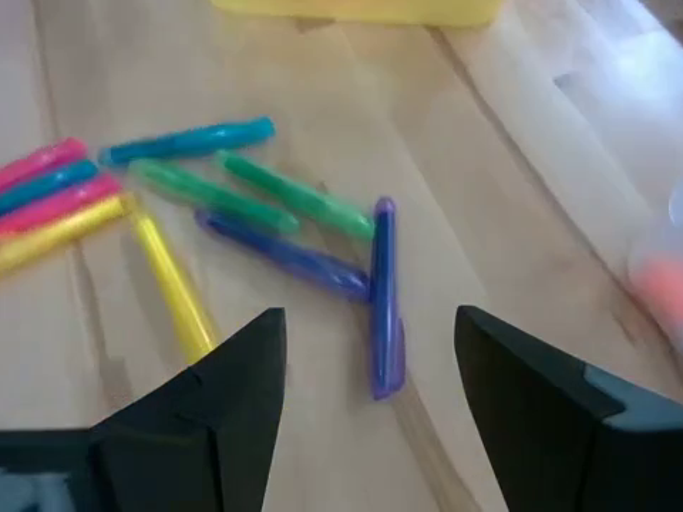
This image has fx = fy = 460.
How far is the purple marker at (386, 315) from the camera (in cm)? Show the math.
Physical size ≈ 8.8 cm
Endpoints: (384, 198), (389, 395)
Apparent size = √((389 - 384)² + (395 - 198)²) = 197 px
Distance from the camera = focal length × physical size / apparent size = 460 × 8.8 / 197 = 20.5 cm
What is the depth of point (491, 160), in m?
0.223
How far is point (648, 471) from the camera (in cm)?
5.2
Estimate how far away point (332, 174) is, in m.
0.225
